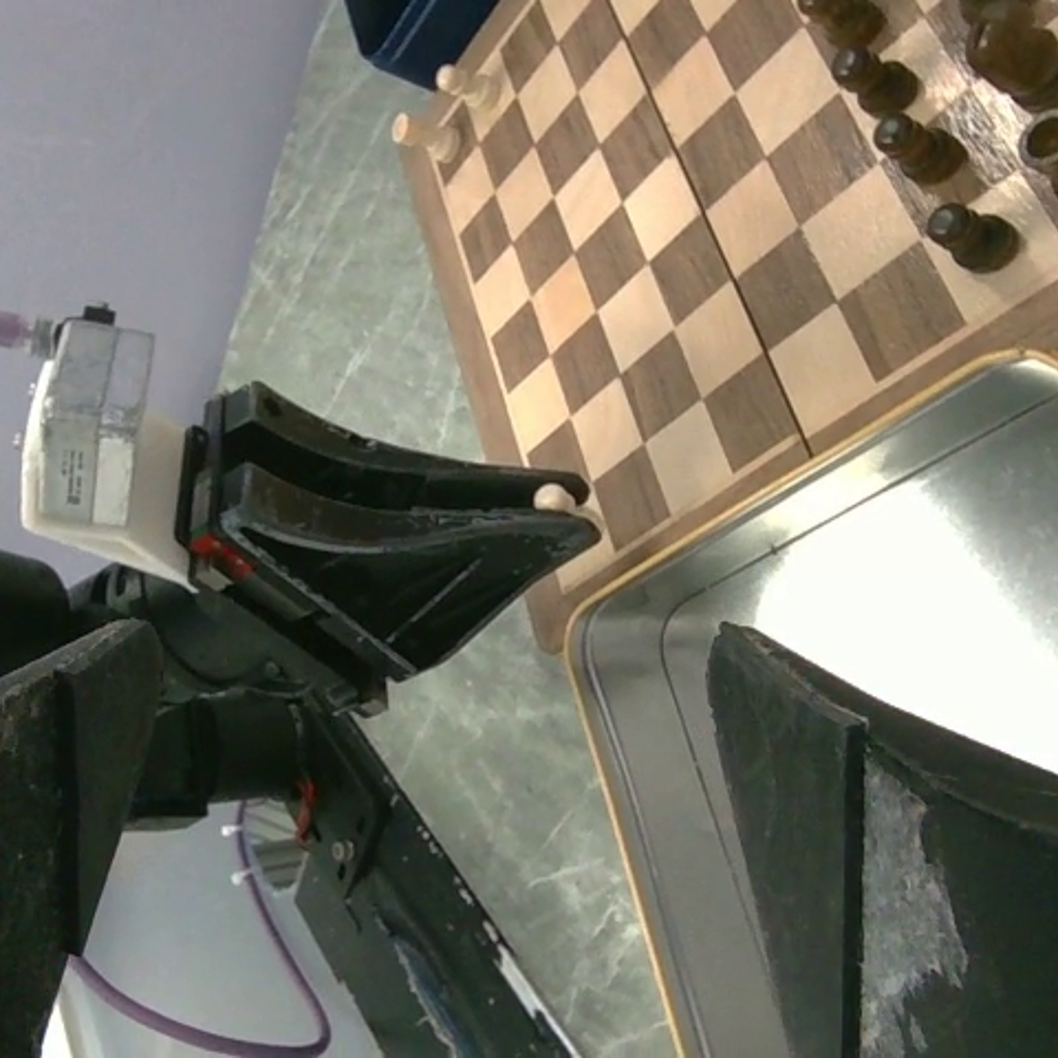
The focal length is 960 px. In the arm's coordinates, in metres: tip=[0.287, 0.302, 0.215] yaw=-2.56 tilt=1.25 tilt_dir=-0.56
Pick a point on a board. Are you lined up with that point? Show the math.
Board: at (869, 318)
Going straight down, the gripper lands at: (1001, 661)
Gap right in the image ≈ -0.019 m
Gap up in the image ≈ 0.102 m
Image right, in the arm's axes = (cos(yaw), sin(yaw)) = (cos(-2.56), sin(-2.56)) = (-0.836, -0.549)
Image up, in the arm's axes = (-sin(yaw), cos(yaw)) = (0.549, -0.836)
Move = gap right × image right + gap up × image up = -0.019 × (-0.836, -0.549) + 0.102 × (0.549, -0.836) = (0.072, -0.075) m
Target = tip + move = (0.287, 0.302) + (0.072, -0.075) = (0.359, 0.227) m
Length of the move = √(0.072² + (-0.075)²) = 0.104 m
Lined up (within 0.02 m)? 0.104 ≥ 0.02, so no
